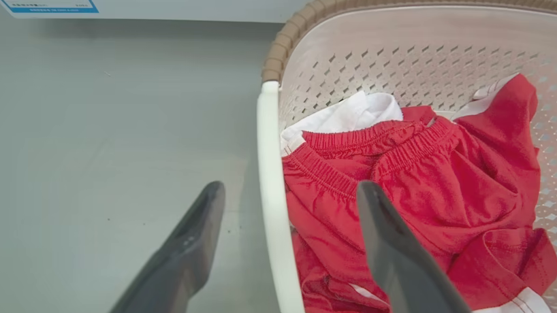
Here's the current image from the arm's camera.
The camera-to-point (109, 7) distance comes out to 29.8cm.
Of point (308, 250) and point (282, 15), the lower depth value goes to point (308, 250).
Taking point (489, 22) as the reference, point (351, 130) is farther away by 6.0cm.
